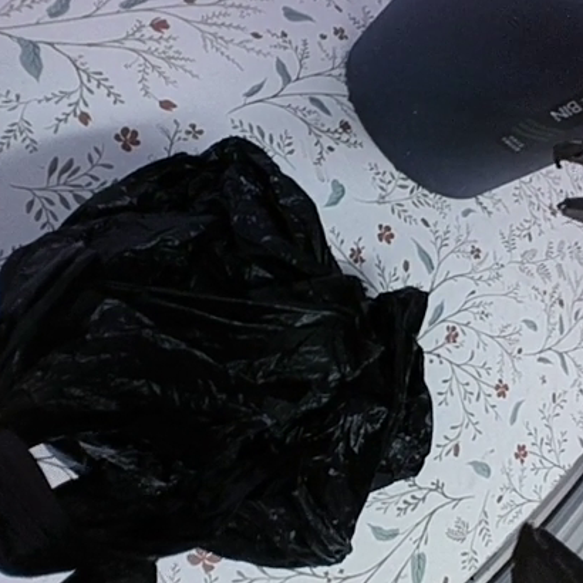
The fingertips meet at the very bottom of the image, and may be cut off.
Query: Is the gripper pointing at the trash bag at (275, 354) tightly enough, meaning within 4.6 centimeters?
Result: Yep
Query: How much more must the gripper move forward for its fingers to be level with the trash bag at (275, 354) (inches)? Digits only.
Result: 3.0
